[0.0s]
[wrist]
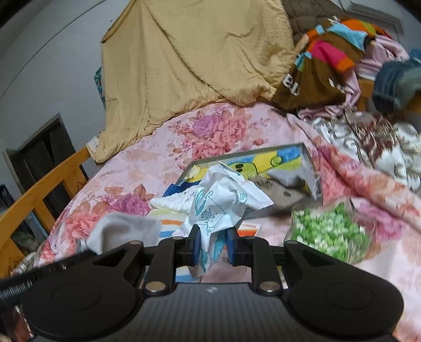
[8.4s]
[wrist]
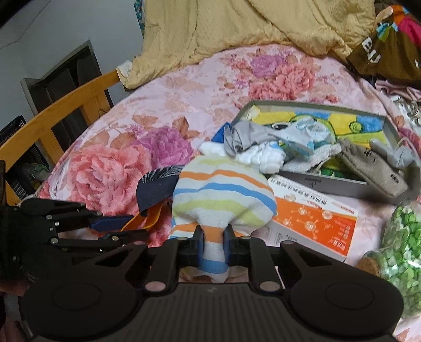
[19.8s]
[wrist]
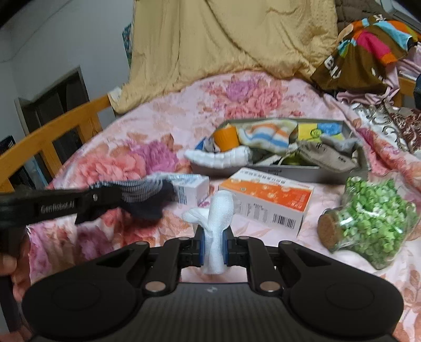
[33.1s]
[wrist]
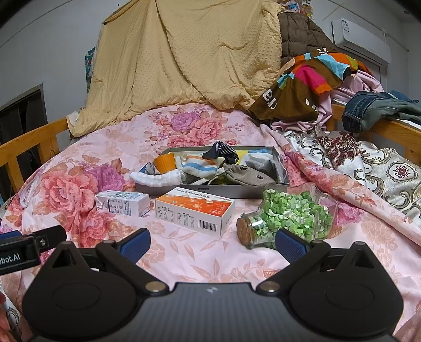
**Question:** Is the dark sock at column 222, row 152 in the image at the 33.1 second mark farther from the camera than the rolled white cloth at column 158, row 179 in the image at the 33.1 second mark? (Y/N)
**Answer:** Y

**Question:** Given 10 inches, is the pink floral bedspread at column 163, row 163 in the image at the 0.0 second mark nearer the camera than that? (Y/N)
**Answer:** N

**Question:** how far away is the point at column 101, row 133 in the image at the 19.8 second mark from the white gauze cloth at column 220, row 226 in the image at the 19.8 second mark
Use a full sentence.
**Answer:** The vector from the white gauze cloth at column 220, row 226 in the image at the 19.8 second mark to the point at column 101, row 133 in the image at the 19.8 second mark has a length of 18.9 inches.

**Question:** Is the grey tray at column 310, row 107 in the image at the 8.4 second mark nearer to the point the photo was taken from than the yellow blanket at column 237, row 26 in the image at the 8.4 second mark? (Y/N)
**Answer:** Y

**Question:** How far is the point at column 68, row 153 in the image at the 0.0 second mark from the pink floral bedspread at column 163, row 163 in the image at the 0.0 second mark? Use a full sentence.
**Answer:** As the crow flies, the point at column 68, row 153 in the image at the 0.0 second mark to the pink floral bedspread at column 163, row 163 in the image at the 0.0 second mark is 56.3 inches.

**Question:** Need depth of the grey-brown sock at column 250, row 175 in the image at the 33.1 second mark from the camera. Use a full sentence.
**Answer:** The grey-brown sock at column 250, row 175 in the image at the 33.1 second mark sits 15.4 inches from the camera.

